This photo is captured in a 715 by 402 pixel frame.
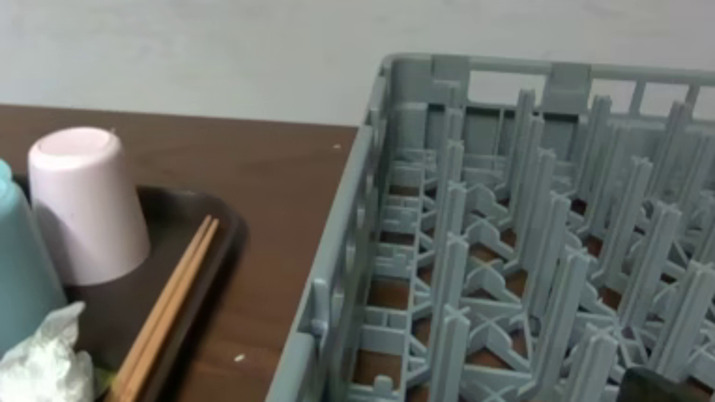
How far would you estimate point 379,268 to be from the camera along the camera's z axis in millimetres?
399

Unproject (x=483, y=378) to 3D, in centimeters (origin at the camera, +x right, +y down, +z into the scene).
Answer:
(6.3, 8.9, 31.1)

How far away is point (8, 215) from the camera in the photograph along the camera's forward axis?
29.4 centimetres

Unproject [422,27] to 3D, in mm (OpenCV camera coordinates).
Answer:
(59, -162, 572)

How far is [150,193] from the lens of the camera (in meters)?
0.458

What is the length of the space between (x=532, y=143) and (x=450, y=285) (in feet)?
0.642

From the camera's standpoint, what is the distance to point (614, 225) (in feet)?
1.311

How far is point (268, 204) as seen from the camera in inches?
18.88

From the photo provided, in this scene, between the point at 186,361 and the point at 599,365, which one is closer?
the point at 599,365

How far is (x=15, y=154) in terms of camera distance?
53.5cm

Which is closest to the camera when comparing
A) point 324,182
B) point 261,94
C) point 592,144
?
point 592,144

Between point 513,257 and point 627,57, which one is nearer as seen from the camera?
point 513,257

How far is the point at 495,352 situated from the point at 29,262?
0.826 ft

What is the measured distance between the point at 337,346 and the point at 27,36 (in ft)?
1.761

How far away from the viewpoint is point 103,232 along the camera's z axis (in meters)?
0.357

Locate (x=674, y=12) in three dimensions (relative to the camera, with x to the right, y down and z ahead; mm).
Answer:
(274, -164, 550)

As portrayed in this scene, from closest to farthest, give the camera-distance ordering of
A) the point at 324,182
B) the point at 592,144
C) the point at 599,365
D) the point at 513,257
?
the point at 599,365 < the point at 513,257 < the point at 592,144 < the point at 324,182

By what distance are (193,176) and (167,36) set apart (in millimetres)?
172

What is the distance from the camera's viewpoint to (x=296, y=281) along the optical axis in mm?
396

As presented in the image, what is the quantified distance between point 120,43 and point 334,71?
8.67 inches

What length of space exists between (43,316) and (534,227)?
0.297 m

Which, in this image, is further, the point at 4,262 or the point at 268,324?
the point at 268,324

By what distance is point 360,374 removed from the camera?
31.8 cm
